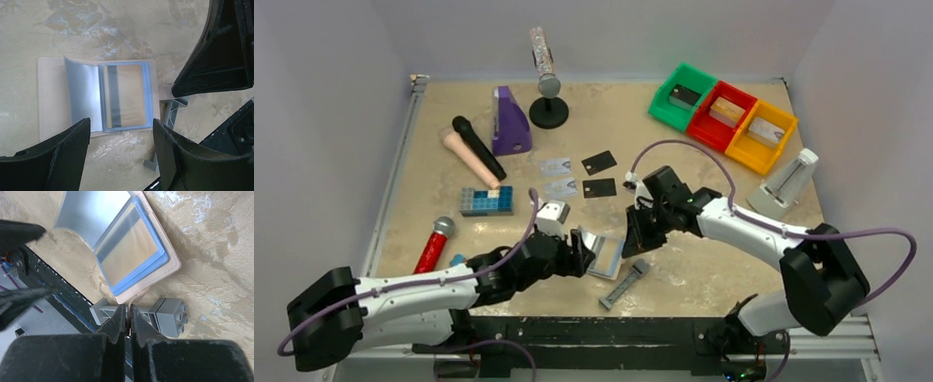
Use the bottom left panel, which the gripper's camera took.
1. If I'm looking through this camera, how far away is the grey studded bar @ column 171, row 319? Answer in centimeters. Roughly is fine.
about 16 cm
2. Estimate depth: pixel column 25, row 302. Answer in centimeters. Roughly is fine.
about 14 cm
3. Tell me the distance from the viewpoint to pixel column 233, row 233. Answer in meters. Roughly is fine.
about 0.12 m
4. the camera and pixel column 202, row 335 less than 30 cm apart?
yep
